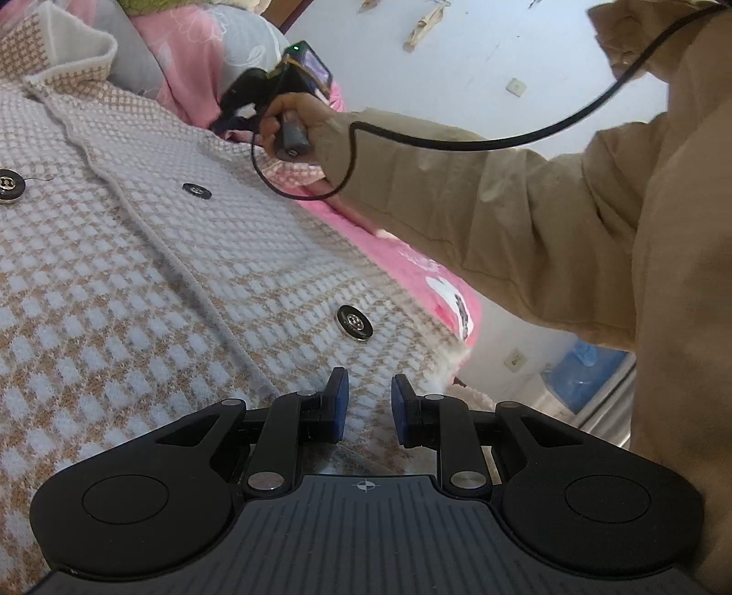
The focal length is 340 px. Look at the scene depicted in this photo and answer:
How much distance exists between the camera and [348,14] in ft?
4.72

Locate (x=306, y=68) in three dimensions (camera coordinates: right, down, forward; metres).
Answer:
(-0.082, -0.304, 0.369)

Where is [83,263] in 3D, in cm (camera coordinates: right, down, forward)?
(-12.0, -1.5, 10.5)

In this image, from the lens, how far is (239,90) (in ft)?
1.21

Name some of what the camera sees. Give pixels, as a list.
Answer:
- pink bedding [426, 270]

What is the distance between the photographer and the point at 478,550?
0.04 meters

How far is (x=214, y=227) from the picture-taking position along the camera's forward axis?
0.21 m

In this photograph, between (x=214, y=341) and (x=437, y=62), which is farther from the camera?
(x=437, y=62)

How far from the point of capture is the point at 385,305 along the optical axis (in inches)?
10.75

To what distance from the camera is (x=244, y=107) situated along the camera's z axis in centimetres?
38.9

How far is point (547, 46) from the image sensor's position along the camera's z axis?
1209 millimetres

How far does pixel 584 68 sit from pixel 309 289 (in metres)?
1.89

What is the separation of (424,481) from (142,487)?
5.7 centimetres

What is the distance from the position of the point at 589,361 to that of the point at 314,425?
146.4 centimetres

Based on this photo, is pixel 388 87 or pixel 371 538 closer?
pixel 371 538

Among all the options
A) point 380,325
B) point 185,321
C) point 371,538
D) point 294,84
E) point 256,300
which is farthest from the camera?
point 294,84

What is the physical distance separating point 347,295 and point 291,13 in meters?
2.10

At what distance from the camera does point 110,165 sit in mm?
176
